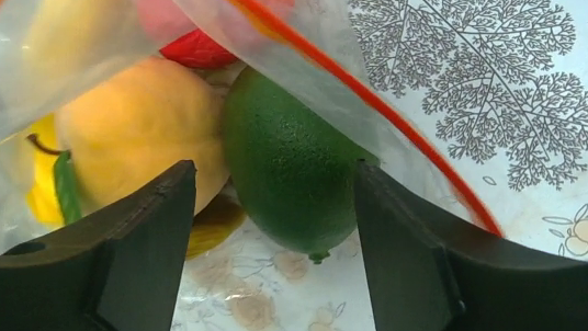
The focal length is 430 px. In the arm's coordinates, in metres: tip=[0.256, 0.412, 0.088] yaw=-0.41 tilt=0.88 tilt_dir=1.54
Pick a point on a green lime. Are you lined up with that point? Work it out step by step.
Green lime: pixel (289, 155)
Where the gripper would land if lowered straight down: (292, 163)
Offset right in the image ≈ -0.001 m
Offset up in the image ≈ 0.003 m
Image right, in the arm's axes = (cos(yaw), sin(yaw)) = (cos(-0.41), sin(-0.41)) = (0.917, -0.399)
Image up, in the arm's axes = (-sin(yaw), cos(yaw)) = (0.399, 0.917)
Move = offset right × image right + offset up × image up = -0.001 × (0.917, -0.399) + 0.003 × (0.399, 0.917) = (0.000, 0.003) m
Target = tip + move = (0.256, 0.412) + (0.000, 0.003) = (0.256, 0.415) m
Distance to move = √(0.000² + 0.003²) = 0.003 m
Lined up (within 0.02 m)? 0.003 < 0.02, so yes
